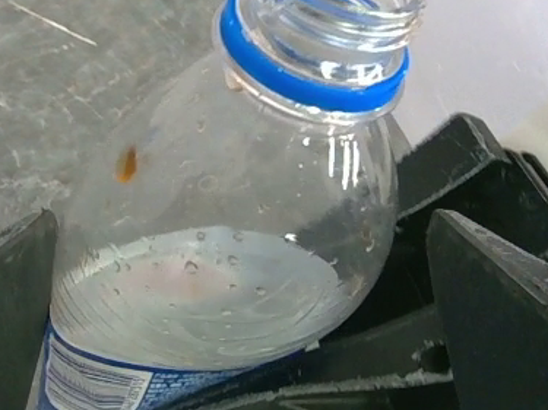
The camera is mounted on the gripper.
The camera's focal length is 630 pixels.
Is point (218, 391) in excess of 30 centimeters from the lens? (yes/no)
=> No
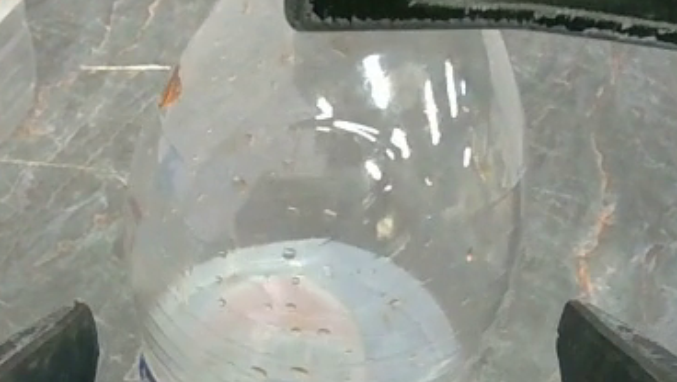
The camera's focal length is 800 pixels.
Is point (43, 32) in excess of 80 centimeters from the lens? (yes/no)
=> No
